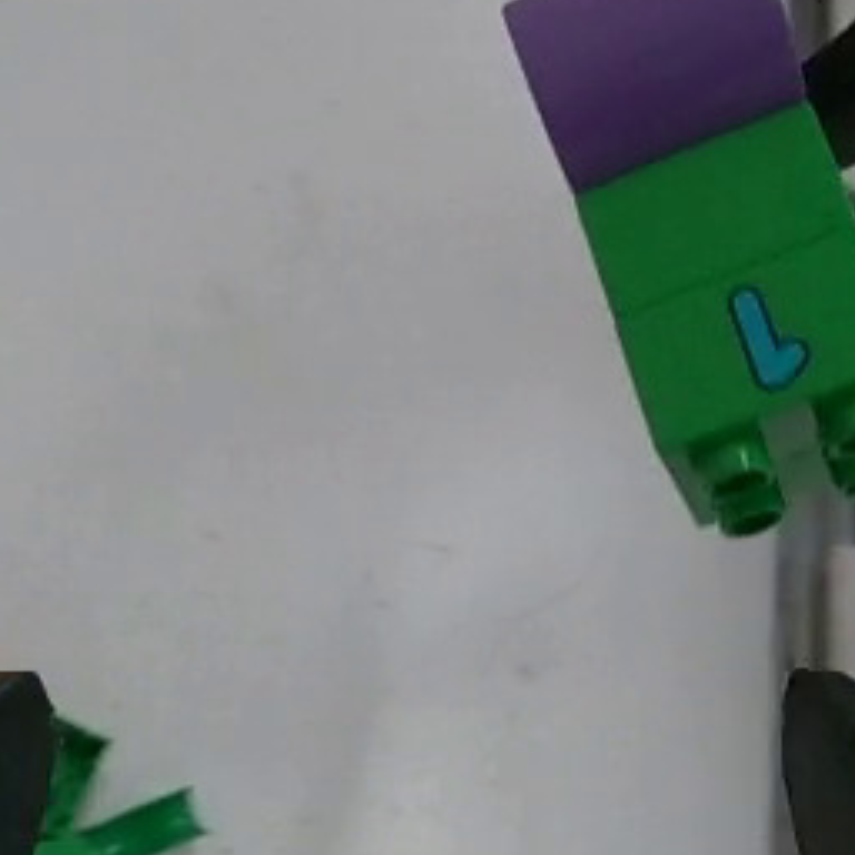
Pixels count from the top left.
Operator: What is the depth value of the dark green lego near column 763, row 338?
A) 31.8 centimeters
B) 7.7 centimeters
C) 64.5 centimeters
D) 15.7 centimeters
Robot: D
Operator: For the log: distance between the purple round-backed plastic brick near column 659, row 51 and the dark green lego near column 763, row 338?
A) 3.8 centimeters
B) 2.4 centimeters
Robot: A
